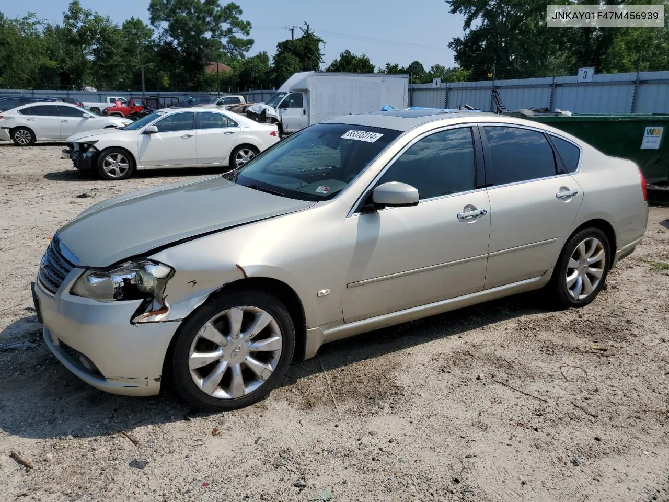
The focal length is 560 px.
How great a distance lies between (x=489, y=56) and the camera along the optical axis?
51.1 metres

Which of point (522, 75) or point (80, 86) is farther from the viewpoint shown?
point (80, 86)

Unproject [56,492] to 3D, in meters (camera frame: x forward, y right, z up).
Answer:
(2.58, -1.28, -1.11)

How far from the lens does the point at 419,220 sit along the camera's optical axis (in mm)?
3736

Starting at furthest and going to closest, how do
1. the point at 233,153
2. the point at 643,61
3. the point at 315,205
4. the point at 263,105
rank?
the point at 643,61 → the point at 263,105 → the point at 233,153 → the point at 315,205

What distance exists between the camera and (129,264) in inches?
117

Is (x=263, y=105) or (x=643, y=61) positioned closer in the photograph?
(x=263, y=105)

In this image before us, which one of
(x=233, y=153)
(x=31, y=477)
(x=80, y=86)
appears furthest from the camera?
(x=80, y=86)

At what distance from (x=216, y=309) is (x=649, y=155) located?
8.95m

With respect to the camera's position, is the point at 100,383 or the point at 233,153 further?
the point at 233,153

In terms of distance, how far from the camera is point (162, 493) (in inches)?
102

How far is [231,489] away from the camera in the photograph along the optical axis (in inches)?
103

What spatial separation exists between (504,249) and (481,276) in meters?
0.27

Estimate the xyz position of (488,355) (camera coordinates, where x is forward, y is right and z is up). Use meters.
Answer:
(4.04, 1.11, -0.75)

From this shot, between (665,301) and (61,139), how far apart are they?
18.6 m

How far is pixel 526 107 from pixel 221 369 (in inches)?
849

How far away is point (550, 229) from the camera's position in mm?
4387

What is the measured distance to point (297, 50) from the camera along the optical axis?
6309 cm

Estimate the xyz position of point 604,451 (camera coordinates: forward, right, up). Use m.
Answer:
(2.97, 1.43, -1.06)

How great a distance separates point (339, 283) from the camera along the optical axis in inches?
136

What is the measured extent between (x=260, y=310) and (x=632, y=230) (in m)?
3.65

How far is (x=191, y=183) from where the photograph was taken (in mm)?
4461

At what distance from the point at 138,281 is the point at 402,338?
2122mm
